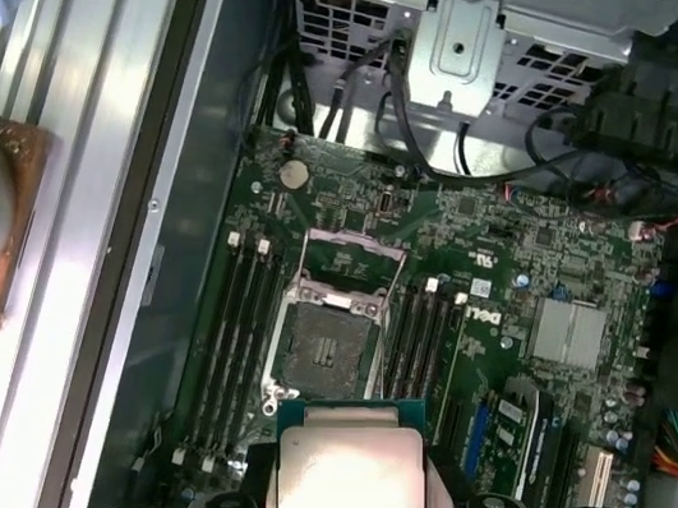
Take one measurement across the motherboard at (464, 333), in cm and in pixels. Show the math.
True size ≈ 30.5 cm
Edges: (200, 313), (638, 347)
Size in the image = √((638 − 200)² + (347 − 313)²) = 439 px
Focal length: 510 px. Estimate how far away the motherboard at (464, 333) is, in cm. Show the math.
Depth = focal length × true size / size in the image = 510 × 30.5 / 439 = 35.4 cm
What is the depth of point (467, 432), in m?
0.345
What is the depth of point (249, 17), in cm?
28.4
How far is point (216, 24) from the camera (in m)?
0.208
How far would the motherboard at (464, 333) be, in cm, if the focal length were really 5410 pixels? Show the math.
Depth = focal length × true size / size in the image = 5410 × 30.5 / 439 = 375.9 cm
